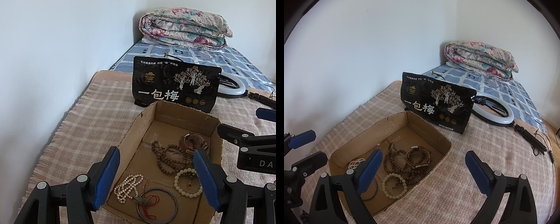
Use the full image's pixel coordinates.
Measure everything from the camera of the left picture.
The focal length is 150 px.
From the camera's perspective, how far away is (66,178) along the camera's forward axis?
0.25 meters

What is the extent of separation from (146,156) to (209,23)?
41.43 inches

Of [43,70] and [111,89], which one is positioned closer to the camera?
[43,70]

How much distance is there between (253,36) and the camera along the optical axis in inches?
44.08

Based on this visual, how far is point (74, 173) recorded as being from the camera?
26.3cm

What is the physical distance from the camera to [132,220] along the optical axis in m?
0.17

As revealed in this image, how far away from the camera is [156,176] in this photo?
25.8cm

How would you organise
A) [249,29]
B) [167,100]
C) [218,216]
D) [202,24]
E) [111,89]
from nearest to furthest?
1. [218,216]
2. [167,100]
3. [111,89]
4. [202,24]
5. [249,29]

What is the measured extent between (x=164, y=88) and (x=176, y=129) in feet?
0.37

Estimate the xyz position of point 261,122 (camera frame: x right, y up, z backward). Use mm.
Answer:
(409, -36, -357)

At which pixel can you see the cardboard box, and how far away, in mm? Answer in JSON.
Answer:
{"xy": [212, 126], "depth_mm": 308}

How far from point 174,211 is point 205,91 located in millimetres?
301

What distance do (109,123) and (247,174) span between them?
0.36 m

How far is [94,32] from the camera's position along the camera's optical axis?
19.60 inches

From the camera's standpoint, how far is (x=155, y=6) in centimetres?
122.6

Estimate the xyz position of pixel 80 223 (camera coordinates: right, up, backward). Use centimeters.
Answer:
(-2.6, -4.7, -4.5)

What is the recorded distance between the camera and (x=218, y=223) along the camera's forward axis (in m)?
0.17

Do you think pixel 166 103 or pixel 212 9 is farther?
pixel 212 9
